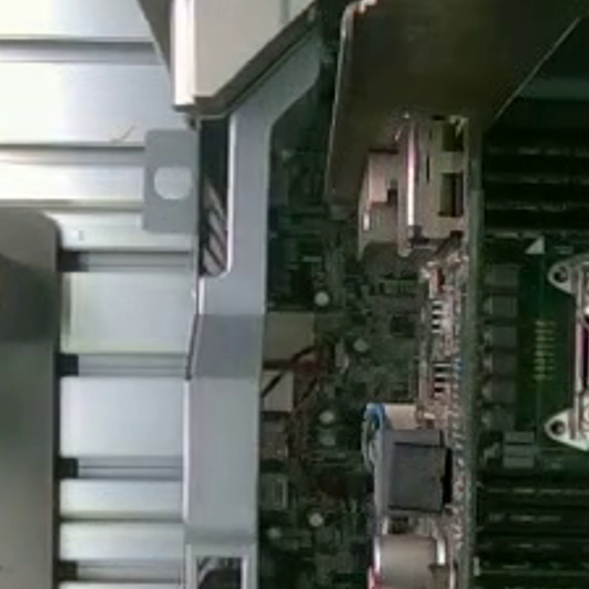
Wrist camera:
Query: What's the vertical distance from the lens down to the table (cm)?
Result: 39.5
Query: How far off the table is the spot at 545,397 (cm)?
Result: 1.7
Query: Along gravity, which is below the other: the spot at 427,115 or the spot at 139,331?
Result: spot at 139,331
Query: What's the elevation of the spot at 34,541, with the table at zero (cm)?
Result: 0.0
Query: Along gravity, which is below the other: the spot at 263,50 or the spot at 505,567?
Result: spot at 505,567
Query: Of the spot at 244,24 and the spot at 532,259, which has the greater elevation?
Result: spot at 244,24
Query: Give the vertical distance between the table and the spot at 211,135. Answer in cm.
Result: 15.1
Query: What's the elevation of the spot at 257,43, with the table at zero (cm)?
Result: 16.4
